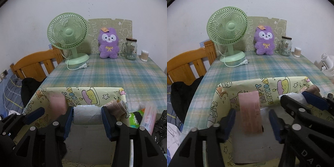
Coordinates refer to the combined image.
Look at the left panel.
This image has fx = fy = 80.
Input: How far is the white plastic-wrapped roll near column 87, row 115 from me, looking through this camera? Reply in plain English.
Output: In this image, the depth of the white plastic-wrapped roll near column 87, row 115 is roughly 4.4 inches.
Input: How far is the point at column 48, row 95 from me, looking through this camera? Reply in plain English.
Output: In this image, the depth of the point at column 48, row 95 is roughly 7.3 inches.
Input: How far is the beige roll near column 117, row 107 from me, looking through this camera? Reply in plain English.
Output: In this image, the depth of the beige roll near column 117, row 107 is roughly 4.0 inches.
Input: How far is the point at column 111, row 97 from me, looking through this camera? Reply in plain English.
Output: In this image, the depth of the point at column 111, row 97 is roughly 5.6 inches.
